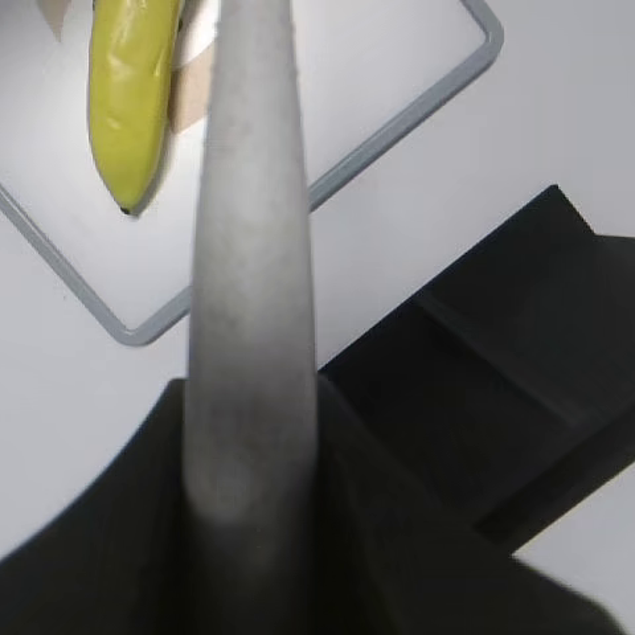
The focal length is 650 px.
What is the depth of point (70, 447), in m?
0.32
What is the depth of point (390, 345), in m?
0.30
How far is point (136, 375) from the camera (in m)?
0.31
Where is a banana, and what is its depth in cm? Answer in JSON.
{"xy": [135, 32], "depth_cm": 25.5}
